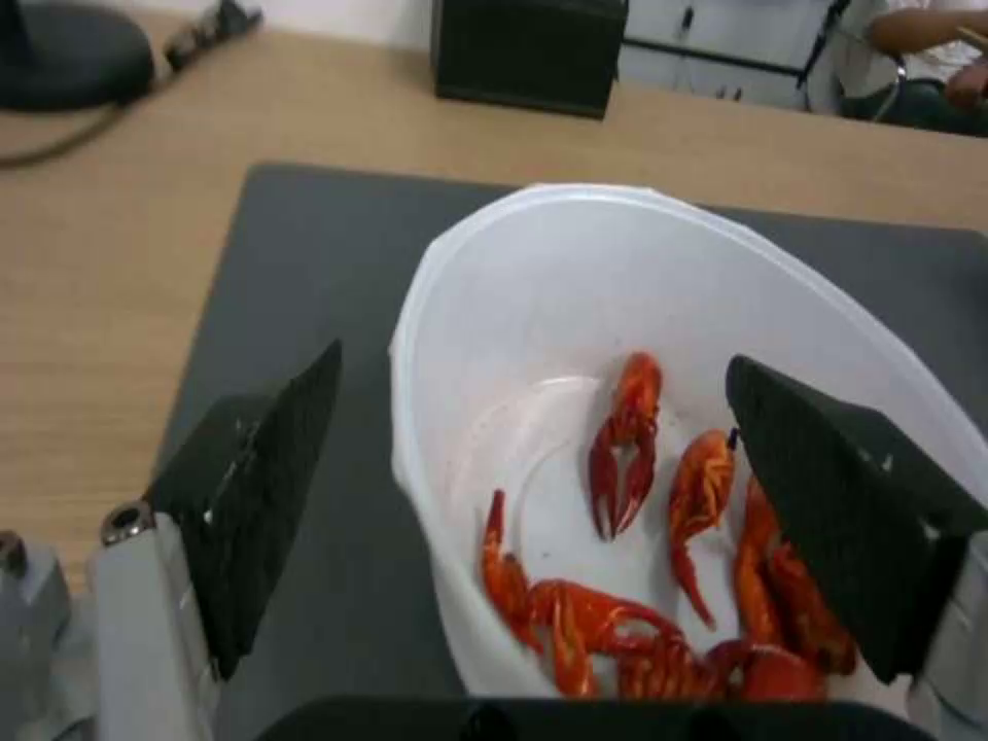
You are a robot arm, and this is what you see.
Q1. How wide is the shells where the fingers would close on it? Give it in millimeters. Roughly is fine.
A1. 33

